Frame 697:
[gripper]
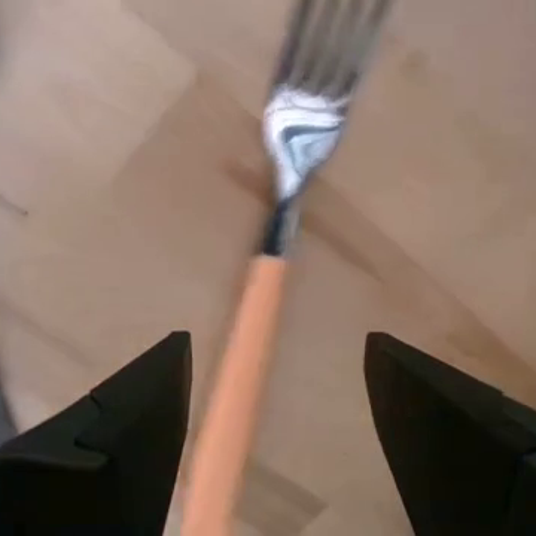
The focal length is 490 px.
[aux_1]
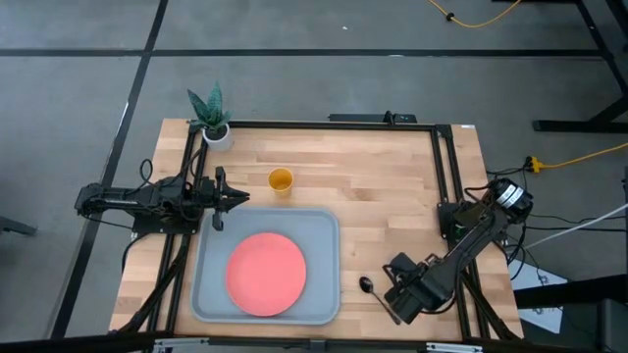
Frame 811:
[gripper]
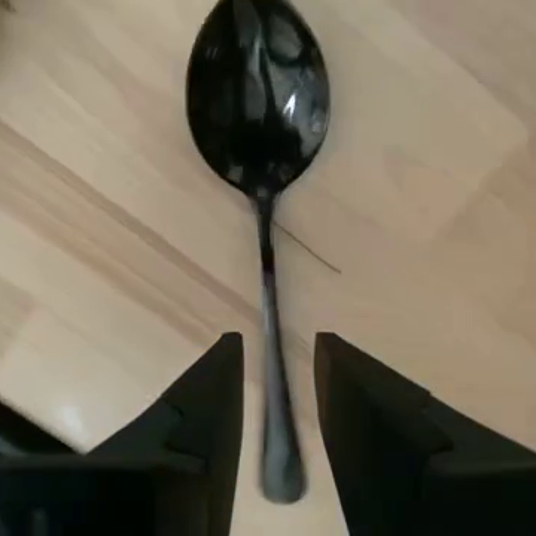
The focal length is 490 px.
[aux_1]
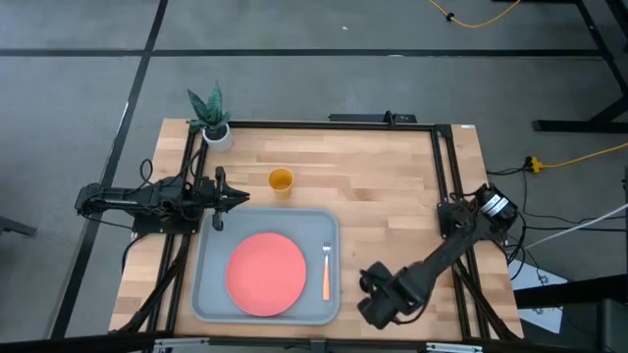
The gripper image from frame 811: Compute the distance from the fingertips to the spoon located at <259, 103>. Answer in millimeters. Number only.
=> 65
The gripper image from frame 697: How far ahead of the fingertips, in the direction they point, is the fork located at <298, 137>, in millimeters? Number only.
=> 52
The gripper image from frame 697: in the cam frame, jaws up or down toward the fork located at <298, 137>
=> up
